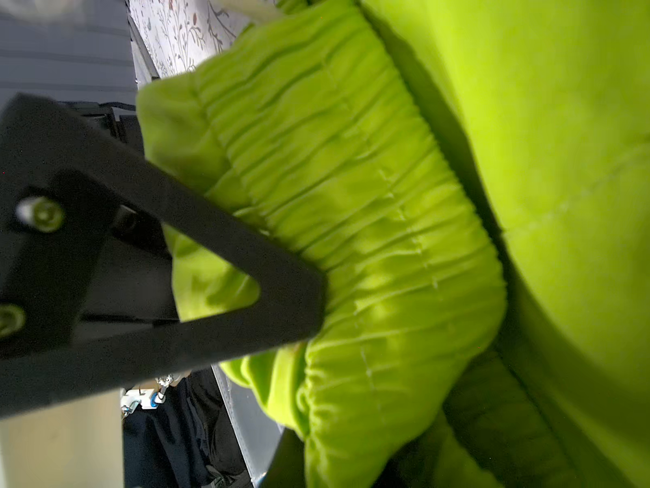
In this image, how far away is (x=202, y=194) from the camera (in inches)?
2.96

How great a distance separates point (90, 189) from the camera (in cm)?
7.2

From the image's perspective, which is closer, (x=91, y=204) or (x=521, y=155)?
(x=521, y=155)

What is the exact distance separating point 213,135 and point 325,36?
36 millimetres

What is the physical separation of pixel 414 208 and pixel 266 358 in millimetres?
52

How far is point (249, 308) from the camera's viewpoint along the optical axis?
68 mm

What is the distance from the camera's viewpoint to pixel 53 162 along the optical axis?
66 millimetres

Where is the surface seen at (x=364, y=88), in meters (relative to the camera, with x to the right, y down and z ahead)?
(0.009, -0.033, 0.062)

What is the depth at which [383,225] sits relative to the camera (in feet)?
0.205

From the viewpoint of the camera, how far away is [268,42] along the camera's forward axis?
6.7cm

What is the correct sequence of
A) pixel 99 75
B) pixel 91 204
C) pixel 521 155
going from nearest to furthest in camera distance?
pixel 521 155
pixel 91 204
pixel 99 75

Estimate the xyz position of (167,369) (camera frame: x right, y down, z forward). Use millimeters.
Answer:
(-37, 27, 66)

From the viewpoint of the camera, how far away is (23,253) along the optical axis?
0.209 feet

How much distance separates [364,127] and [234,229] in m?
0.039

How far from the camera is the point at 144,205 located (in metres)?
0.070

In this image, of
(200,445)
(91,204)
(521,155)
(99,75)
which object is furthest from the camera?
(200,445)

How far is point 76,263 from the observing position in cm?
7.0

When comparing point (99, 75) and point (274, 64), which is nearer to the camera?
point (274, 64)

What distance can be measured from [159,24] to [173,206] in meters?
0.417

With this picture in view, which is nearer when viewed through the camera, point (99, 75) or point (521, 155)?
point (521, 155)

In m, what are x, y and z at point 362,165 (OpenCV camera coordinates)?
(0.009, -0.017, 0.062)

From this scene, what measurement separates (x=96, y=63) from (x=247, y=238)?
76.9cm

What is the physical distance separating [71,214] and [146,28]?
19.39 inches
